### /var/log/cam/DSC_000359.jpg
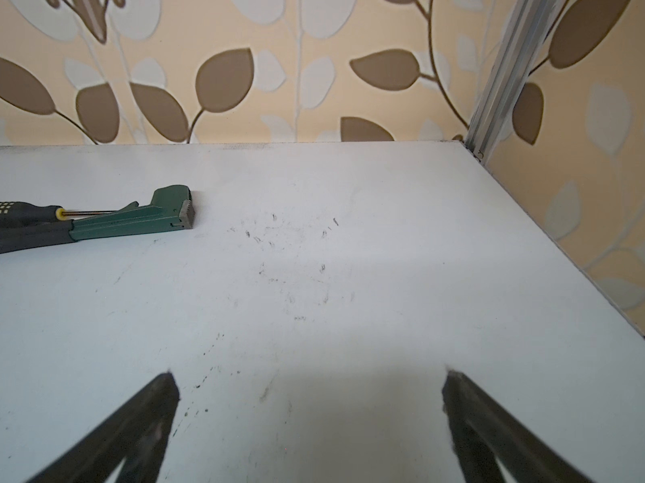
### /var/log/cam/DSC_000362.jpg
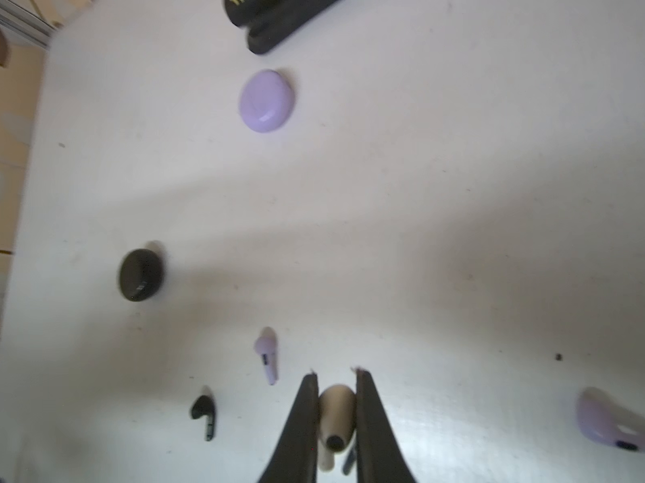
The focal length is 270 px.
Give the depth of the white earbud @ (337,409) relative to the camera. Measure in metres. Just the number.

0.075

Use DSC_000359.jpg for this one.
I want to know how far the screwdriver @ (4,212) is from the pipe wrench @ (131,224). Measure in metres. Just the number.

0.133

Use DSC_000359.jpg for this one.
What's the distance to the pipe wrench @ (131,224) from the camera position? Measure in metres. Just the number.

0.274

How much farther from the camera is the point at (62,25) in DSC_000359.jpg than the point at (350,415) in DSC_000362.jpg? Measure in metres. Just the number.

0.281

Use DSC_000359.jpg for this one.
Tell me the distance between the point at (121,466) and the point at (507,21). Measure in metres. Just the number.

0.572

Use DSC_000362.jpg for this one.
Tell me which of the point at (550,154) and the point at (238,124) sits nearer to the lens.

point at (550,154)

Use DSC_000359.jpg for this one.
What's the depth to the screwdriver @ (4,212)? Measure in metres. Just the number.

0.267

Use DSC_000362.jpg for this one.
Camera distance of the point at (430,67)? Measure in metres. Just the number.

0.181

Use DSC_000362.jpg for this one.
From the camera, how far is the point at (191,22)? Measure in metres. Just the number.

0.322

